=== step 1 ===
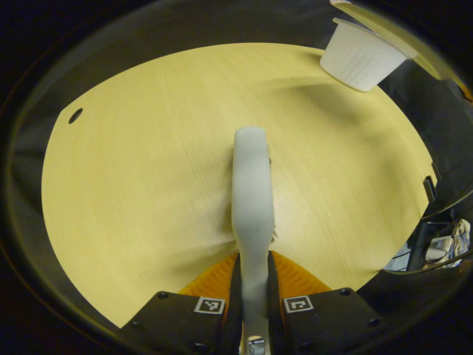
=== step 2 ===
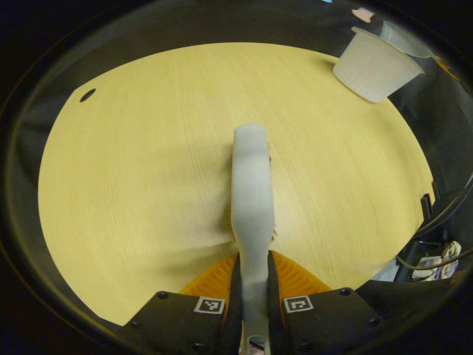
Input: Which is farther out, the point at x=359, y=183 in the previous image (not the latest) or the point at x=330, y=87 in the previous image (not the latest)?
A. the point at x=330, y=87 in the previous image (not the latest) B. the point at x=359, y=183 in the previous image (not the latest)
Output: A.
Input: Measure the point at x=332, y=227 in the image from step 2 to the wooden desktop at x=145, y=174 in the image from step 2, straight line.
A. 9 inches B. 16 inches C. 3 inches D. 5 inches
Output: A.
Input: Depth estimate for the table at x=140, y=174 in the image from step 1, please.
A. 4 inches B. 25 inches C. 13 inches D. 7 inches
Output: D.
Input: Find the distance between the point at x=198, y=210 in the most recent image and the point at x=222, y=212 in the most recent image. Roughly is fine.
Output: 1 inch
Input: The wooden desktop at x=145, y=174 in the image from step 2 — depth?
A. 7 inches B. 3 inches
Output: A.
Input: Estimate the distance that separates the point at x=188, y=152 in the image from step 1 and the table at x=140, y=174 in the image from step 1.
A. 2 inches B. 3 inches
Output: B.
